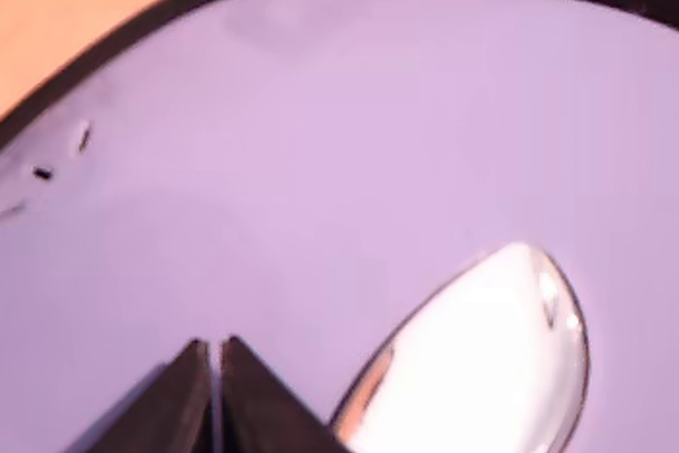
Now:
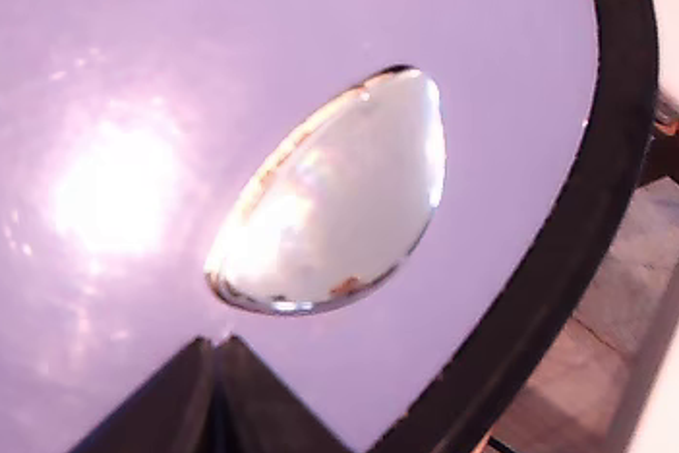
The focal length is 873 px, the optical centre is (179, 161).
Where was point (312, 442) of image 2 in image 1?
on the gripper
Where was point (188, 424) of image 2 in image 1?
on the gripper
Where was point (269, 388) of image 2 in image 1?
on the gripper
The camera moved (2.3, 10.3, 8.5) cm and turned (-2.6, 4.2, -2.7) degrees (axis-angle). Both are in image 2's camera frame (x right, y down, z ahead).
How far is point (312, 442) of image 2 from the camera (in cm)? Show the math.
Same point in image 1: it moves with the camera, so can't triangulate
Depth by eye ≈ 9.6 cm
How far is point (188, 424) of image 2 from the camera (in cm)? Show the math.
Same point in image 1: it moves with the camera, so can't triangulate
Depth by eye ≈ 10.3 cm
